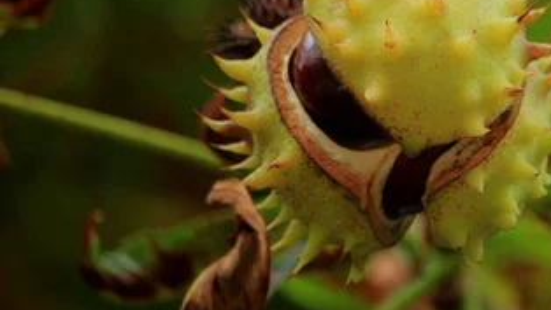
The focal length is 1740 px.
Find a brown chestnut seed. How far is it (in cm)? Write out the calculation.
Position in the image: (332, 100)
Edge pixels: (293, 53), (369, 147)
Span in pixels = √((369 - 293)² + (147 - 53)²) = 121 px
Real span ≈ 1.9 cm
Depth = focal length · real span / span in pixels = 1740 · 1.9 / 121 = 27.3 cm
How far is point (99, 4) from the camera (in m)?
0.48
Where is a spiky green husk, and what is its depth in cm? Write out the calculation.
Position in the image: (292, 170)
Edge pixels: (220, 58), (355, 275)
Span in pixels = √((355 - 220)² + (275 - 58)²) = 256 px
Real span ≈ 4.0 cm
Depth = focal length · real span / span in pixels = 1740 · 4.0 / 256 = 27.2 cm
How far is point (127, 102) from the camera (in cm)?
49.0
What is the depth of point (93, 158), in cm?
47.4
